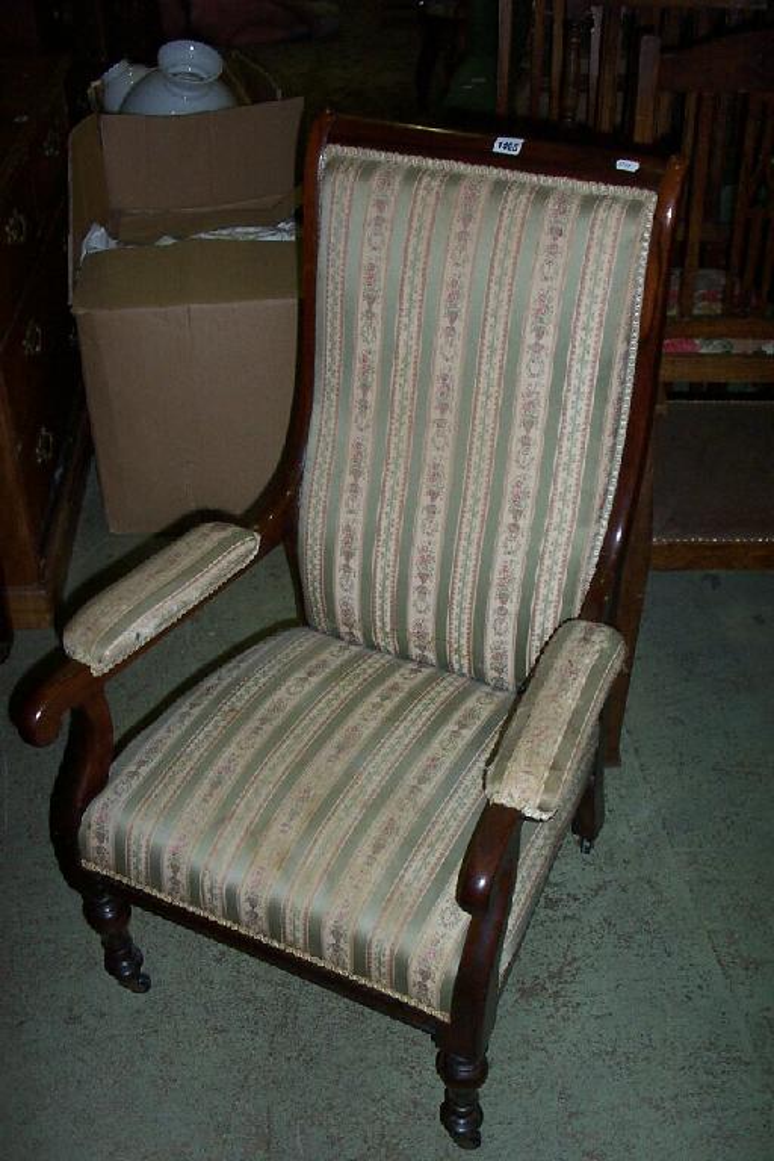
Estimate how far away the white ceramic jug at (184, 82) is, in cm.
274.8
